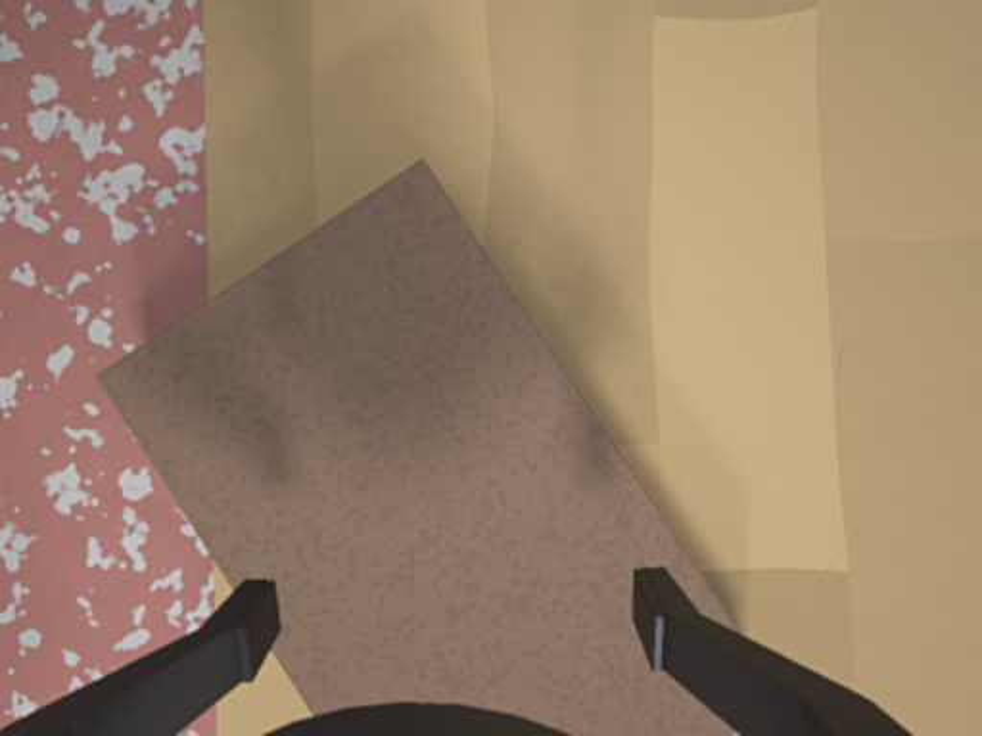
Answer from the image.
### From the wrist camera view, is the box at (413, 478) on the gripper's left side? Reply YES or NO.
YES

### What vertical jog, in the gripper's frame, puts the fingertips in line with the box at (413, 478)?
up: 14 millimeters

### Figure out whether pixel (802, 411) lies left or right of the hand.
right

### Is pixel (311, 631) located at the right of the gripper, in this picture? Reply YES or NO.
NO

